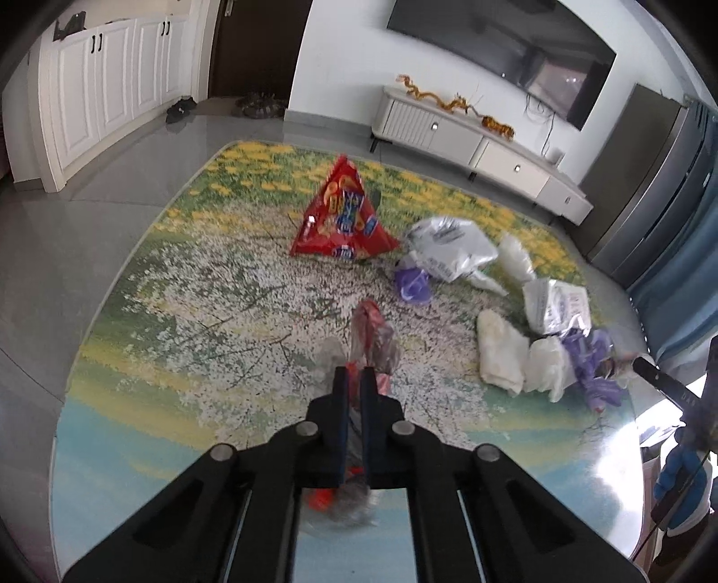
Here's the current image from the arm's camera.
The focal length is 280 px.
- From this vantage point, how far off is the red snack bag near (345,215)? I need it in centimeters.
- 21.5 cm.
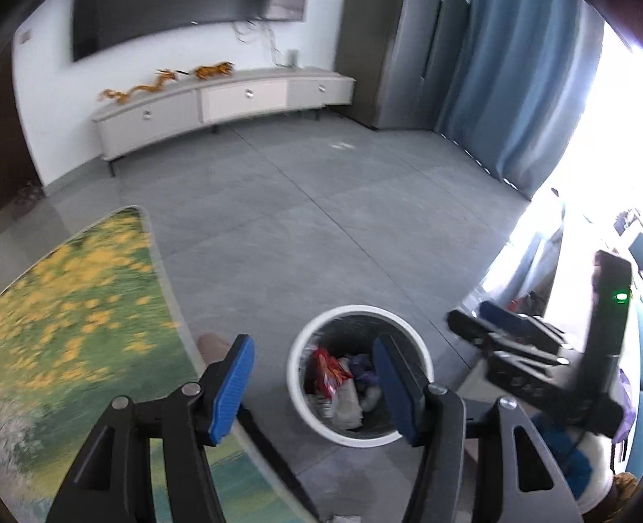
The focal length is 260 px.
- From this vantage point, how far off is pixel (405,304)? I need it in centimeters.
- 80.5 cm.
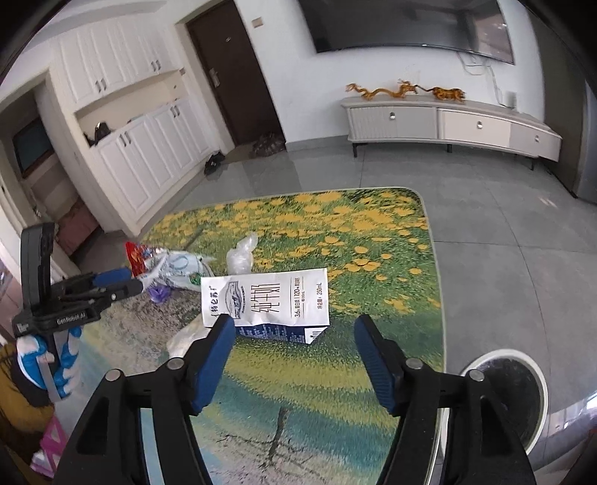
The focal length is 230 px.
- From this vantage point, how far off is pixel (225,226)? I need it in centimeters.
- 39.7 cm.
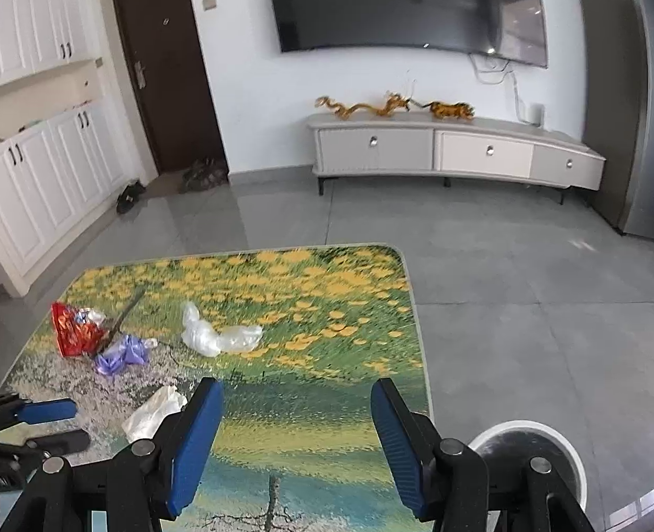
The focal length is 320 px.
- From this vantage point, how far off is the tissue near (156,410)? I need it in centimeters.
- 25.9 cm.
